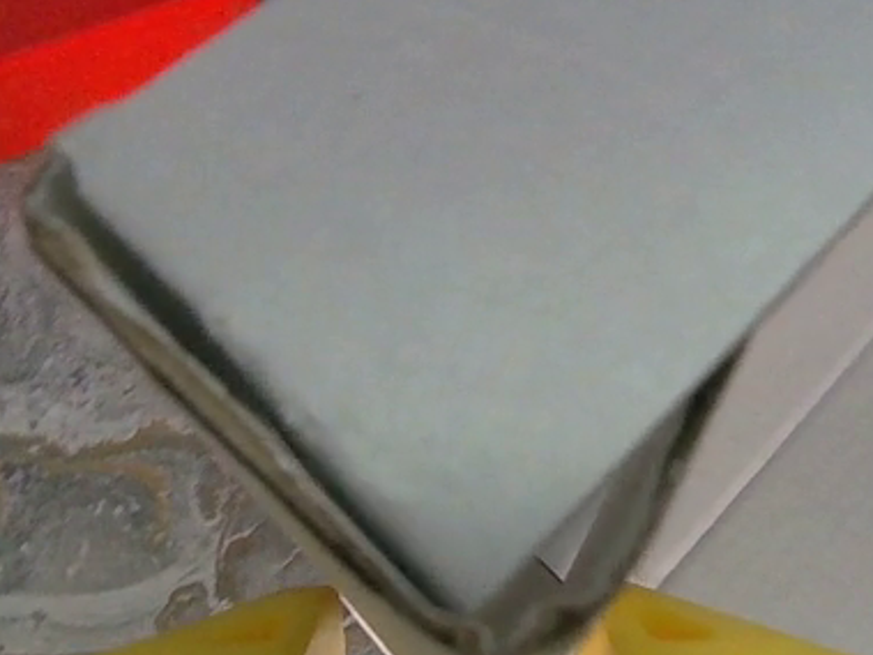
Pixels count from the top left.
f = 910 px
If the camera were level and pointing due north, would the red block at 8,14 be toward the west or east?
west
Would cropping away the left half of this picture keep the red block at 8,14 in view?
no
